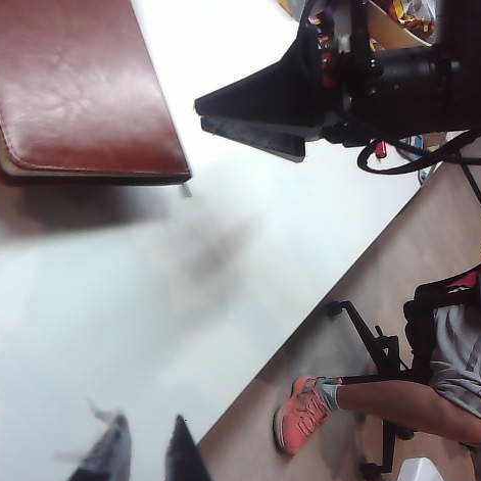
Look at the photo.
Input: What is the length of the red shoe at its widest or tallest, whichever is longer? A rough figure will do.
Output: around 0.2 meters
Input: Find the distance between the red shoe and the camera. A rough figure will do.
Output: around 1.4 meters
